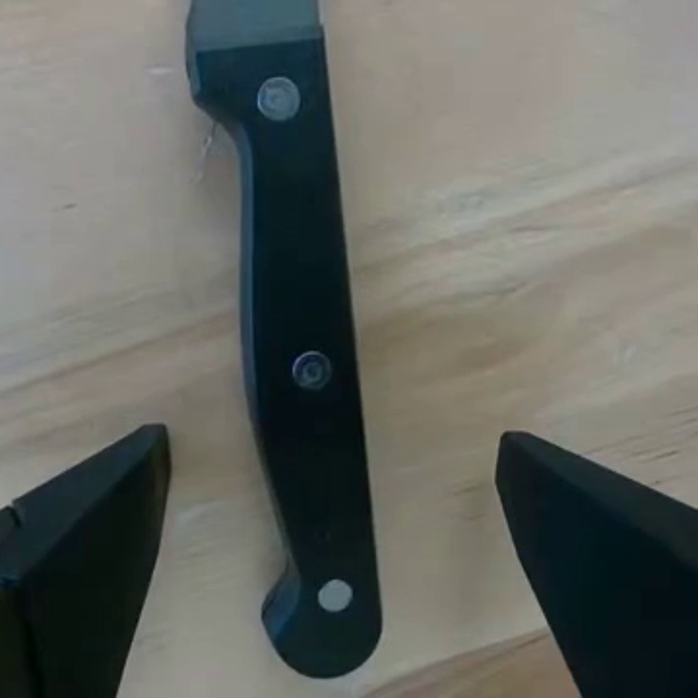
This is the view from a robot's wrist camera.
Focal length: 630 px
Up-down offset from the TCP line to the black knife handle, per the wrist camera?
Roughly 2.4 centimetres up.
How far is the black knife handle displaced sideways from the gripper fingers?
Around 0.6 centimetres to the left.
